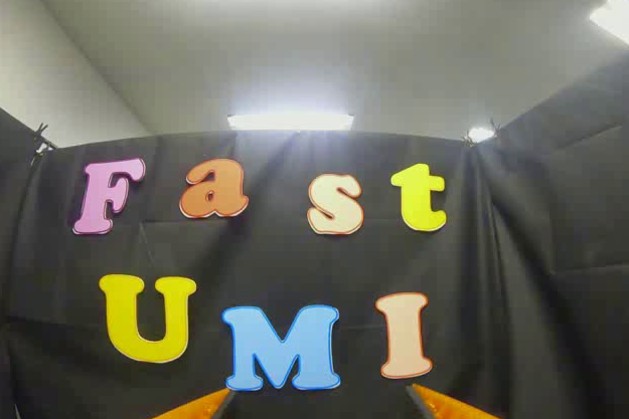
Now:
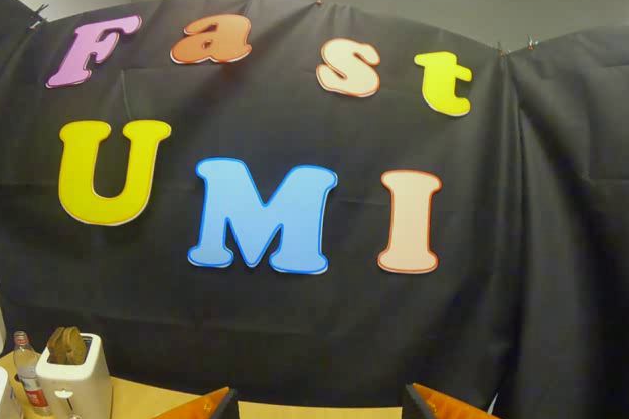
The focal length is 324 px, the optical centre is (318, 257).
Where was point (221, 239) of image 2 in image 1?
[251, 370]
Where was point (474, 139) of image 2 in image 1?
[453, 247]
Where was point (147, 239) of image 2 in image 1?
[190, 370]
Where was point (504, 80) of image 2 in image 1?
[476, 176]
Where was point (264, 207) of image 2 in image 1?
[282, 343]
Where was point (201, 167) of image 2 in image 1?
[226, 315]
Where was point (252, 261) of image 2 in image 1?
[278, 384]
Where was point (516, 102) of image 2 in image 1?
[488, 199]
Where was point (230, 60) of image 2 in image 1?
[233, 214]
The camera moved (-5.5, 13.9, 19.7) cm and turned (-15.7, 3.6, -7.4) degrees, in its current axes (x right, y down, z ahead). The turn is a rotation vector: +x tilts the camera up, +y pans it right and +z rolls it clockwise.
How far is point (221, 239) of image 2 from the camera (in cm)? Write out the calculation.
Match in image 1: (251, 370)
Lens distortion: too large to triangulate
Estimated depth ≈ 77.4 cm
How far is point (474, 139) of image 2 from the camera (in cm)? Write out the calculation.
Match in image 1: (453, 247)
Lens distortion: too large to triangulate
Estimated depth ≈ 84.5 cm
